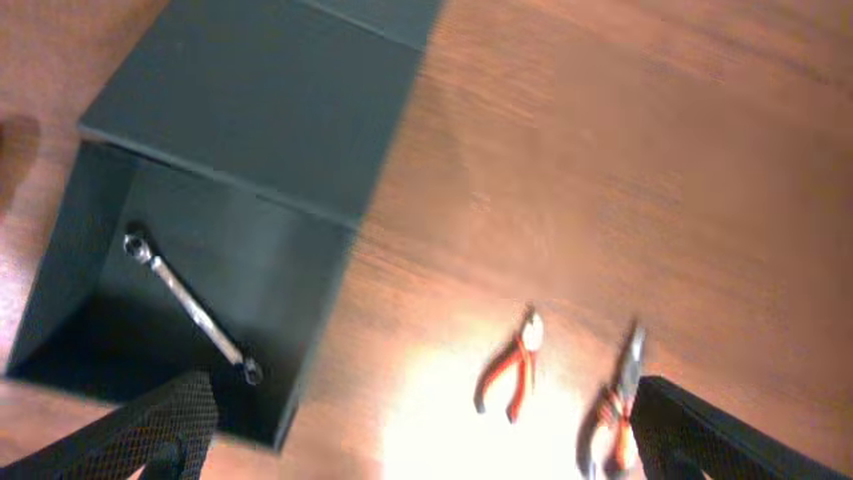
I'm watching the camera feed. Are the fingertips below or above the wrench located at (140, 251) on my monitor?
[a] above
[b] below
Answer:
b
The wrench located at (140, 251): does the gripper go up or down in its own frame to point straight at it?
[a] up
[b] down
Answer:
b
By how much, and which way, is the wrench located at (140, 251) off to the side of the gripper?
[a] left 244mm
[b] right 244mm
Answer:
a
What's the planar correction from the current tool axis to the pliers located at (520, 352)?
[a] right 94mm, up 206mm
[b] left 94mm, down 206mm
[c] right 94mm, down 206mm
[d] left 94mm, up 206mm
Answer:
c
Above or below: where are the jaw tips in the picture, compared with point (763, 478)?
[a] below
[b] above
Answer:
b
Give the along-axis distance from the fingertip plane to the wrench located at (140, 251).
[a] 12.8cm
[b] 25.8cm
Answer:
b
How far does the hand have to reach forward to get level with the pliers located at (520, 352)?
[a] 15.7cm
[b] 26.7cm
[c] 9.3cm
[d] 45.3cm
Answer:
b
